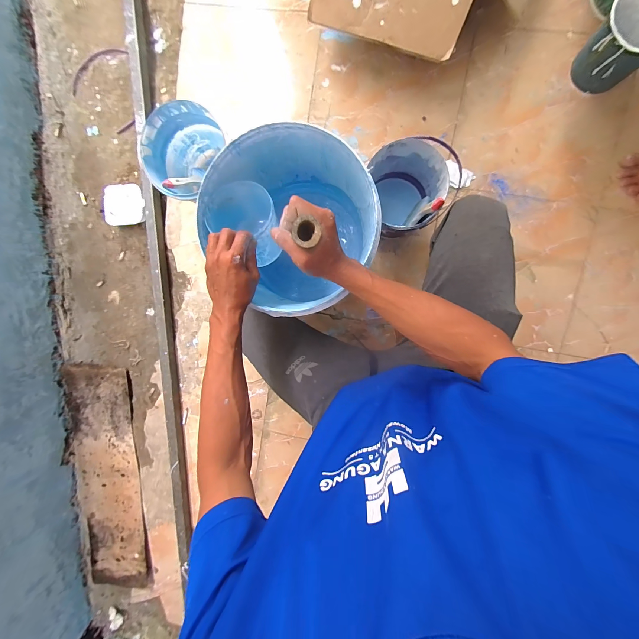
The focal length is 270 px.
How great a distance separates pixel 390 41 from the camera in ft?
2.086

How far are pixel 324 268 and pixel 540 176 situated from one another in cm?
75.7

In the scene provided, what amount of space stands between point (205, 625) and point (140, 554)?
1.052 meters

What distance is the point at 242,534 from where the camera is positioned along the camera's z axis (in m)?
0.295

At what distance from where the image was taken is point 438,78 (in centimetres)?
74.6

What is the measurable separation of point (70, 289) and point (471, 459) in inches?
49.24

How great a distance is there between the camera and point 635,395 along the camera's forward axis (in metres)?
0.229

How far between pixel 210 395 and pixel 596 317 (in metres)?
0.993

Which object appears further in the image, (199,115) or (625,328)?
(625,328)

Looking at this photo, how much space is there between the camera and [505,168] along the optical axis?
2.428 feet

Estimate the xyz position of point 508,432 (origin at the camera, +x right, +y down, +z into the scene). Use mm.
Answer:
(165, 99, 238)

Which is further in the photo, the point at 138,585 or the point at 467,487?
the point at 138,585

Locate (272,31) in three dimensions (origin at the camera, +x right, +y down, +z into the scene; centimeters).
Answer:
(-13.2, -81.3, 76.9)

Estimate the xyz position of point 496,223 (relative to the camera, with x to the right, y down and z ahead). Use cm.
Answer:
(31.7, -17.2, 48.7)

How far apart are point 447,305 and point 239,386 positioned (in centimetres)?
32.7

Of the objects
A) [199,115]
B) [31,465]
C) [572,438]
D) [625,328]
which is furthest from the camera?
[31,465]

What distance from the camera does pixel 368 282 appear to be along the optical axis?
0.384 m

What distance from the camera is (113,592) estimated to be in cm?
101.1

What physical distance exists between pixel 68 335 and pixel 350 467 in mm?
1088

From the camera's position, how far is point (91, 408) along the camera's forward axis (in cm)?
94.1

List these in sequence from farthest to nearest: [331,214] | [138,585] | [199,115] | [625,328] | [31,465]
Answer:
1. [138,585]
2. [31,465]
3. [625,328]
4. [199,115]
5. [331,214]

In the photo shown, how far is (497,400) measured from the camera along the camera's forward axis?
11.03 inches

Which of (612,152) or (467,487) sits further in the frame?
(612,152)
